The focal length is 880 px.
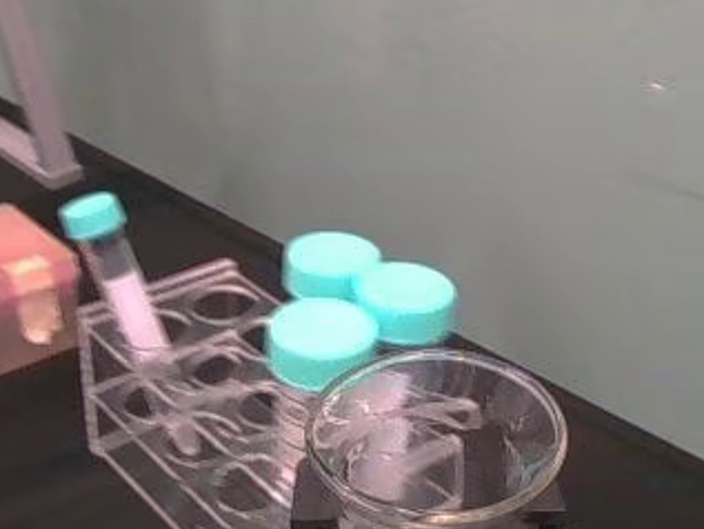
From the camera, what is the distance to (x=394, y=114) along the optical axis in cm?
97.4

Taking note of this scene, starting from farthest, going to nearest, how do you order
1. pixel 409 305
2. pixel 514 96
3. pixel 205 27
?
pixel 205 27 > pixel 514 96 > pixel 409 305

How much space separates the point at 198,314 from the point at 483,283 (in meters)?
0.595

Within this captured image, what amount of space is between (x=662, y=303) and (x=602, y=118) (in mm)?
183

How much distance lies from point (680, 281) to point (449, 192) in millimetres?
270

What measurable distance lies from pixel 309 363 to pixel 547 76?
62.0cm

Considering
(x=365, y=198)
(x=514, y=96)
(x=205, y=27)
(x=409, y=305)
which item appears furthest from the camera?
(x=205, y=27)

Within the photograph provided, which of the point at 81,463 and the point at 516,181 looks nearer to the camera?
the point at 81,463

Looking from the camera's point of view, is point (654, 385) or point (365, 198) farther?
point (365, 198)

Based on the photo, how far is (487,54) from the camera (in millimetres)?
855

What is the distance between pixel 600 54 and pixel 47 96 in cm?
47.0

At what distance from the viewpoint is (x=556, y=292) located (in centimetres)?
90.2

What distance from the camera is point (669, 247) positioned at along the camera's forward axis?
0.790 m

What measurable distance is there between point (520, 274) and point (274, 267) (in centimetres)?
43.1

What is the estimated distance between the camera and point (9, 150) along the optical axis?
67.5 centimetres

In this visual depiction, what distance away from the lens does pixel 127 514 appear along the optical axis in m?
0.374

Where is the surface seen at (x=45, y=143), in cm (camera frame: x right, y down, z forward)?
(-22.2, -8.9, 63.8)

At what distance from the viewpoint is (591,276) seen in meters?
0.863

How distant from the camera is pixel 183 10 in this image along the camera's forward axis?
1.187 m

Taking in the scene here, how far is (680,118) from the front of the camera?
73.7cm

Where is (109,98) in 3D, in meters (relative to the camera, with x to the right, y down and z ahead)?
(-0.390, -0.268, 1.408)

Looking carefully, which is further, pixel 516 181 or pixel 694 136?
pixel 516 181

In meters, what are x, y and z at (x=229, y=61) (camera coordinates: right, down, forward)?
(-0.162, -0.272, 1.155)
